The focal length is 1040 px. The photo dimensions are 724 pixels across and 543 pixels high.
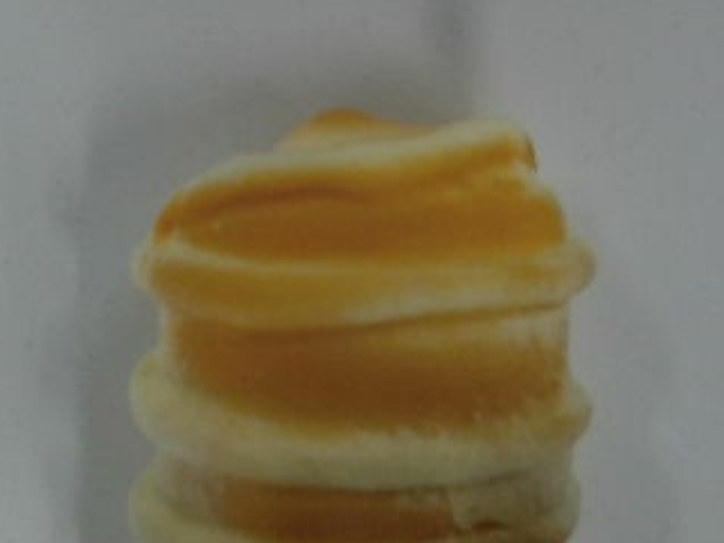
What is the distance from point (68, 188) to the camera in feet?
0.555

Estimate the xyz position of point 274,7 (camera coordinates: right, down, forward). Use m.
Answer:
(-0.014, -0.041, 0.161)

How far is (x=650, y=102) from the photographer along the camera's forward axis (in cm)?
16.3

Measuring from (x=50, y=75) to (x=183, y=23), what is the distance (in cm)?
2.3

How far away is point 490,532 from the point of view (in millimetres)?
144

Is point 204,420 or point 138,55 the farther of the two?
point 138,55

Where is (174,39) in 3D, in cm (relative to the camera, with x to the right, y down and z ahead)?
(-2.9, -3.6, 16.2)

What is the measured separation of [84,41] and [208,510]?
0.075 m

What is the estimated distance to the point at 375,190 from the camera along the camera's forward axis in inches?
5.42

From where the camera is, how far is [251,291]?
136mm

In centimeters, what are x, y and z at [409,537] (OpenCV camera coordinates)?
(0.6, 3.6, 14.1)

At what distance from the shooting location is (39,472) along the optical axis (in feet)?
0.602

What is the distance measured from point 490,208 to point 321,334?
28 millimetres

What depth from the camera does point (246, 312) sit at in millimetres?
136

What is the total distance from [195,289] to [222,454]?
0.073 ft

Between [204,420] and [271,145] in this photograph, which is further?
[271,145]

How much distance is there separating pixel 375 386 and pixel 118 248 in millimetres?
58

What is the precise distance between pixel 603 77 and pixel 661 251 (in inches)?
1.18

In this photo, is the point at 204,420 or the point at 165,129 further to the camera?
the point at 165,129

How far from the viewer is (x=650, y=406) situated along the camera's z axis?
177 mm

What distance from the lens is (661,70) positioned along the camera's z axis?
0.162m
